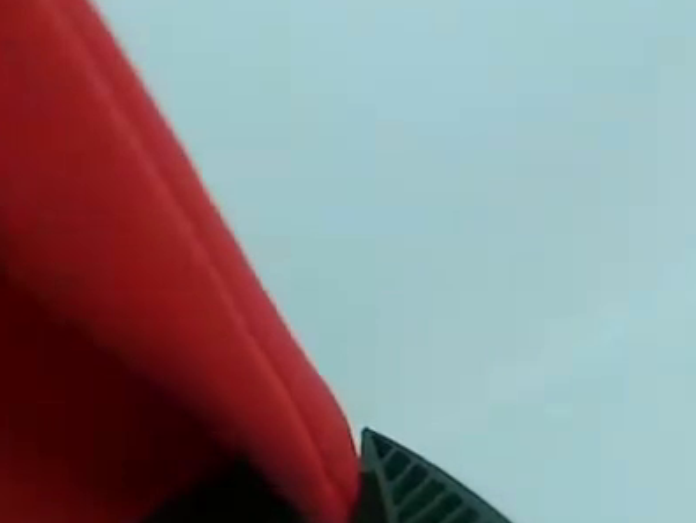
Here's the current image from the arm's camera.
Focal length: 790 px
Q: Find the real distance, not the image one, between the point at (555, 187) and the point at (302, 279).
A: Approximately 19.1 centimetres.
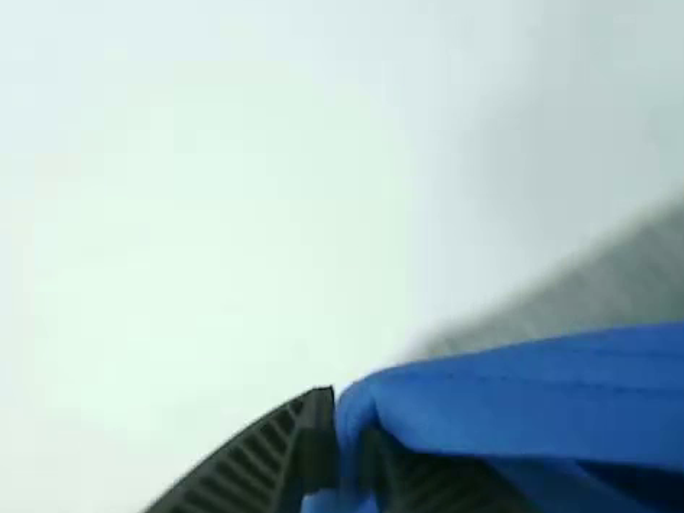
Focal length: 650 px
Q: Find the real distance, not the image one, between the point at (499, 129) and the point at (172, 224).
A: Approximately 19.6 centimetres.
